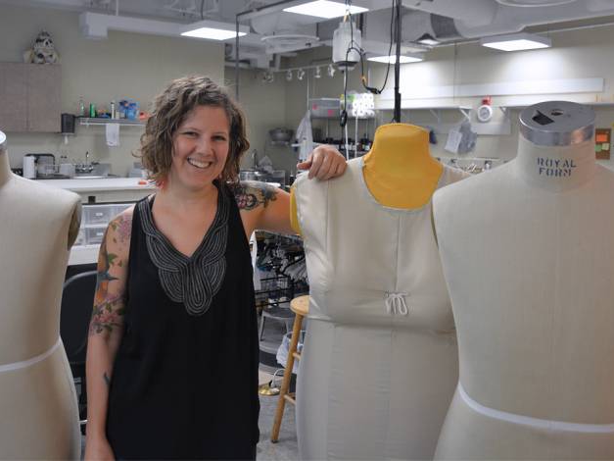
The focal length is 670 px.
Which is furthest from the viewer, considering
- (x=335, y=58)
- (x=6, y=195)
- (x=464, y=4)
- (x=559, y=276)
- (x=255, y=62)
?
(x=255, y=62)

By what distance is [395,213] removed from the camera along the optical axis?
65.4 inches

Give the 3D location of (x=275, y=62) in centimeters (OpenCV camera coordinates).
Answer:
(-52, -277, 1104)

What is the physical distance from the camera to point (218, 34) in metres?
6.54

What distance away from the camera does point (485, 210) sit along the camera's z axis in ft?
4.54

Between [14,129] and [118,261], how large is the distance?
22.2 ft

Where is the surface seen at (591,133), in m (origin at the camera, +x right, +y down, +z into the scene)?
(0.57, -0.19, 1.33)

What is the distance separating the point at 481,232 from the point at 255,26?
5.96 metres

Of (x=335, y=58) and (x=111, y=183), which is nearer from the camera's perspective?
(x=335, y=58)

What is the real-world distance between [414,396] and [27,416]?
0.91m

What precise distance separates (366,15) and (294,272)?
166 inches

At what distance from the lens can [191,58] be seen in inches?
360

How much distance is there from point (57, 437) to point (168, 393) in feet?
1.03

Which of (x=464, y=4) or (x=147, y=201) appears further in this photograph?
(x=464, y=4)

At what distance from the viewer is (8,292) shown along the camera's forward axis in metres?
1.51

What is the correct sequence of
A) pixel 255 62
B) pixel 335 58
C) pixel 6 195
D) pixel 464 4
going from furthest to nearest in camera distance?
pixel 255 62 → pixel 464 4 → pixel 335 58 → pixel 6 195

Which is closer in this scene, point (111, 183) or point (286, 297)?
point (286, 297)

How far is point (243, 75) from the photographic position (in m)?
11.0

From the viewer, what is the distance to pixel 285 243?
4499 mm

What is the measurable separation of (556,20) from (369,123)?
4.23 metres

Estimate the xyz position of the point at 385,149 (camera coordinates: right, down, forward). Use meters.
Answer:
(0.20, -0.20, 1.70)

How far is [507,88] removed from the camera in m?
8.05

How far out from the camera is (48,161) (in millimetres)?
8000
